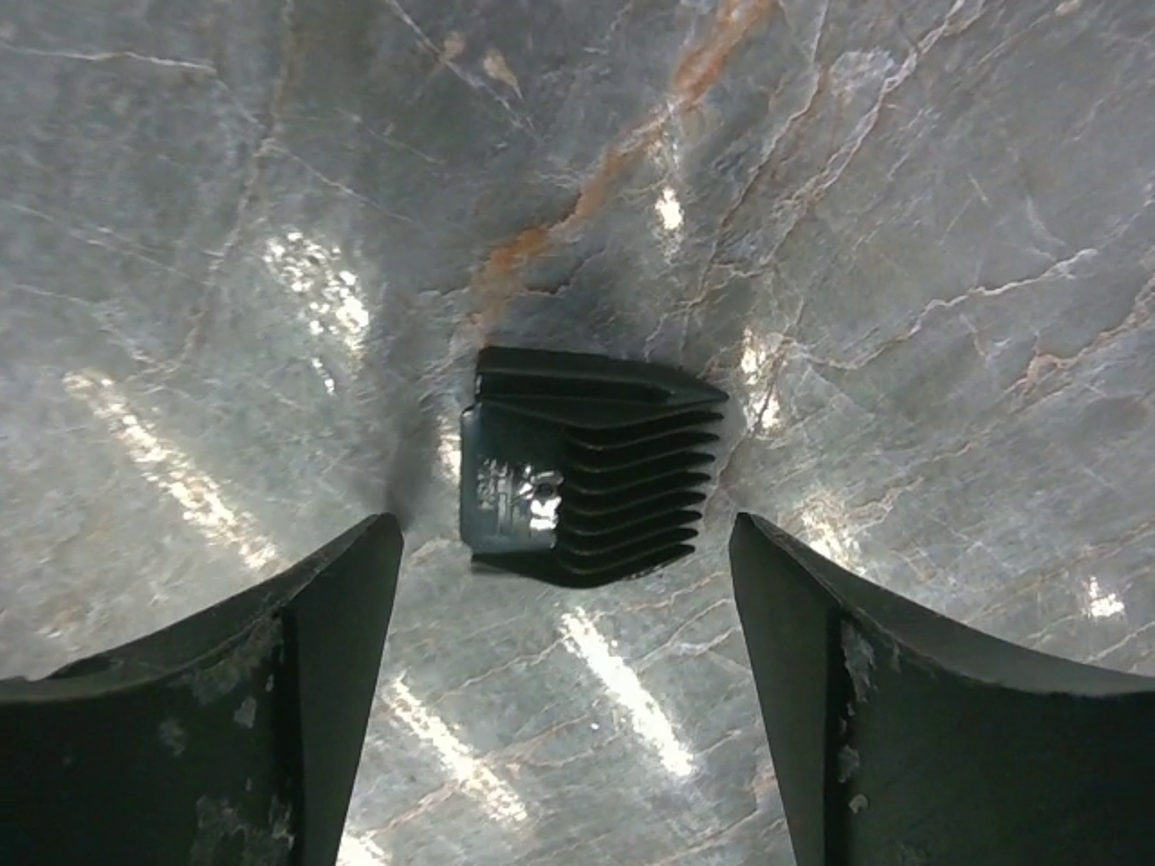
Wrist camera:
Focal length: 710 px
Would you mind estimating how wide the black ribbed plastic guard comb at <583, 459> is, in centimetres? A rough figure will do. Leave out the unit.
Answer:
5
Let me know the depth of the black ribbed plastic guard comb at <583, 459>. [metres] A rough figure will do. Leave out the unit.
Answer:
0.14
